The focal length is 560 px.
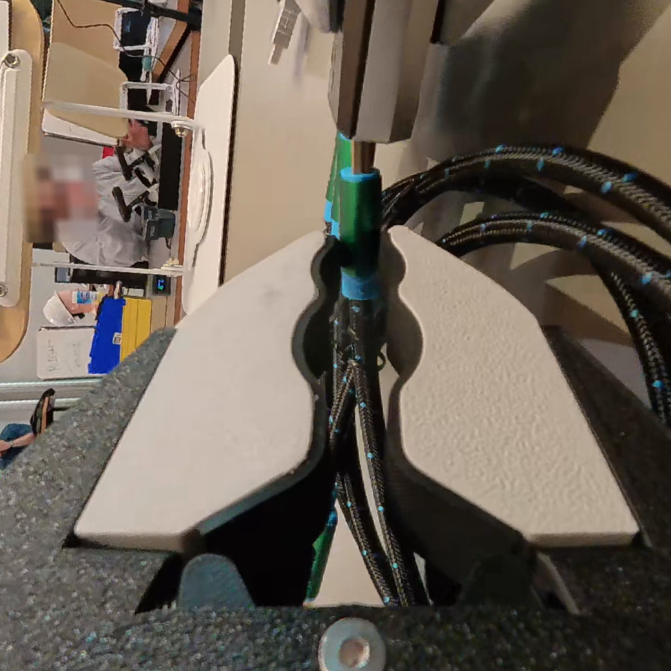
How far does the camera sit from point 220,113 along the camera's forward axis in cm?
45.6

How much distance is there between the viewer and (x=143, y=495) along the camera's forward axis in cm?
7.1

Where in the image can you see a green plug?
(358, 212)

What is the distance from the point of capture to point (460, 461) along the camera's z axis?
0.073 metres

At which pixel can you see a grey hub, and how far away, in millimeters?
(380, 36), 106 millimeters

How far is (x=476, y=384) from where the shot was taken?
0.275 ft

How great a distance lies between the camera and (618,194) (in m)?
0.098

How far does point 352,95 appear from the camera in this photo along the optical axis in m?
0.115
